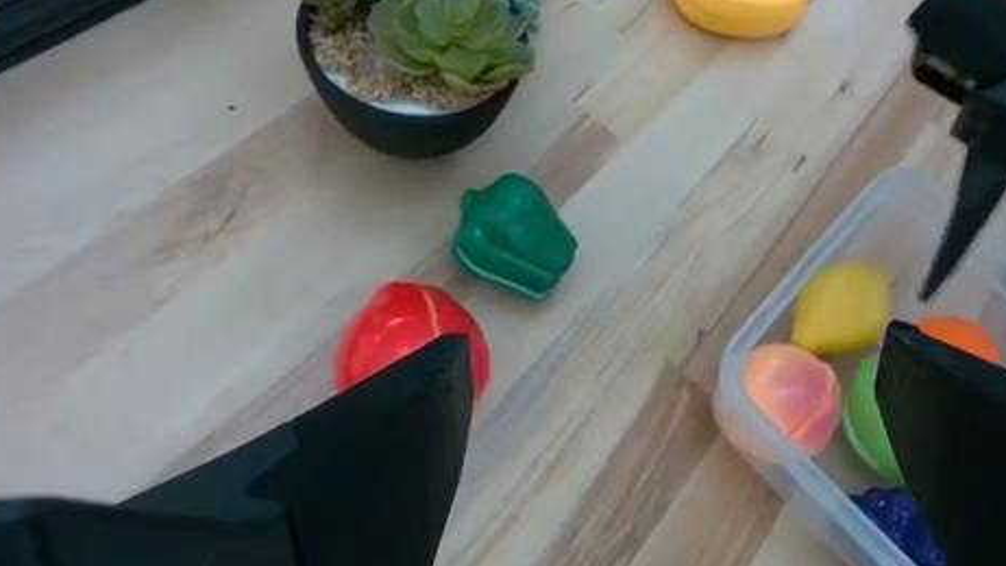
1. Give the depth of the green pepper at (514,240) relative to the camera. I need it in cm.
30.9
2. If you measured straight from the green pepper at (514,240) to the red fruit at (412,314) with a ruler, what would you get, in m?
0.057
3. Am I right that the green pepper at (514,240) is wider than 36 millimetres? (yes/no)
Yes.
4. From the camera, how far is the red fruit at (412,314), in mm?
274
